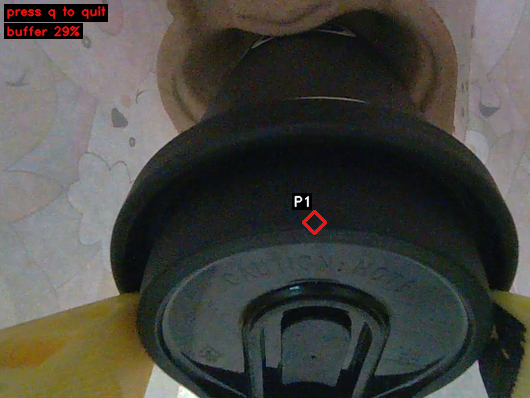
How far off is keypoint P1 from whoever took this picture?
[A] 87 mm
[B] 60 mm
[B] 60 mm
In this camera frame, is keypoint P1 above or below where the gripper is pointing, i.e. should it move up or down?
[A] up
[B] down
[A] up
